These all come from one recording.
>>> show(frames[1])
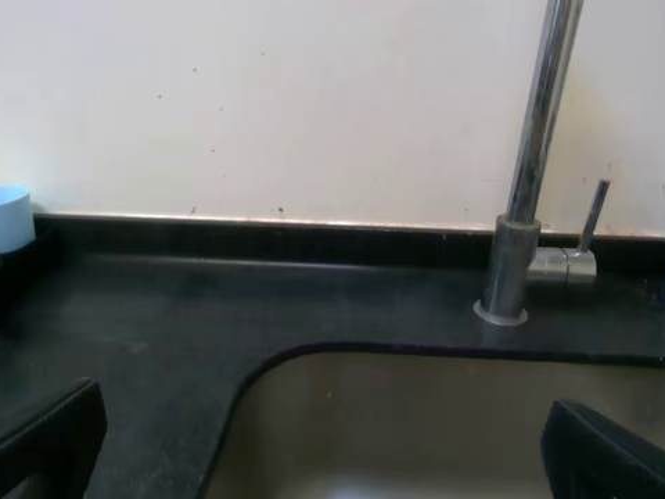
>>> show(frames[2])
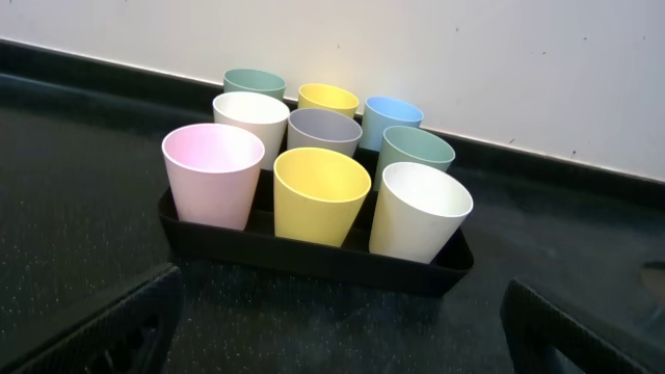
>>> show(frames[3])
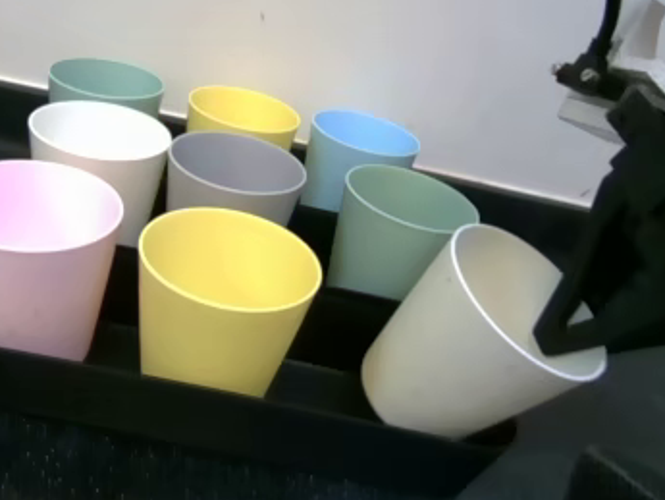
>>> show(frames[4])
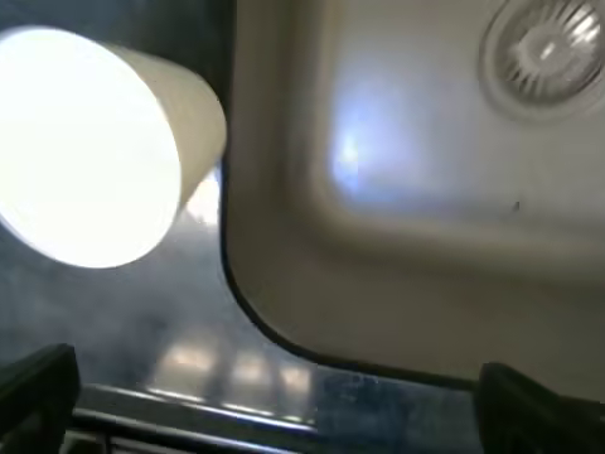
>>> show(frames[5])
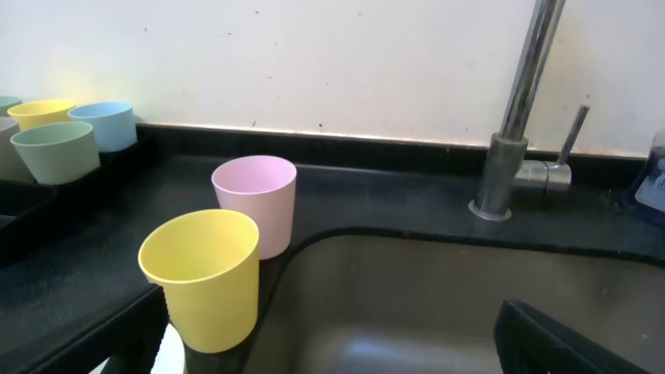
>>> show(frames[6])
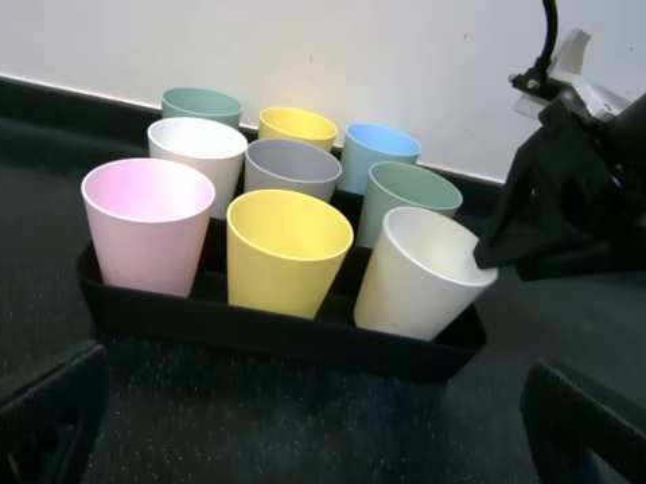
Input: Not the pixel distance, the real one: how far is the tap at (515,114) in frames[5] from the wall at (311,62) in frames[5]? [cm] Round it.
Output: My estimate is 26 cm.
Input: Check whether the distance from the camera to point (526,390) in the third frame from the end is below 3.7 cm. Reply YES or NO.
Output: NO
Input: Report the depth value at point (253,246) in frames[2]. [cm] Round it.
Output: Around 26 cm.
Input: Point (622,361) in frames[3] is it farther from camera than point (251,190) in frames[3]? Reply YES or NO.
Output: YES
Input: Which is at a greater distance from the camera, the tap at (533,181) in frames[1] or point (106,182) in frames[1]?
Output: Point (106,182) in frames[1] is deeper.
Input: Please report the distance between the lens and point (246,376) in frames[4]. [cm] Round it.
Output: Somewhere near 26 cm.
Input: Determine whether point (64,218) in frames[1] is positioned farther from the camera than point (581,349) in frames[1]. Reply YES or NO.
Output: YES
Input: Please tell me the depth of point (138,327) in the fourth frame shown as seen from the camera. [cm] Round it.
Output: I'd say 26 cm.
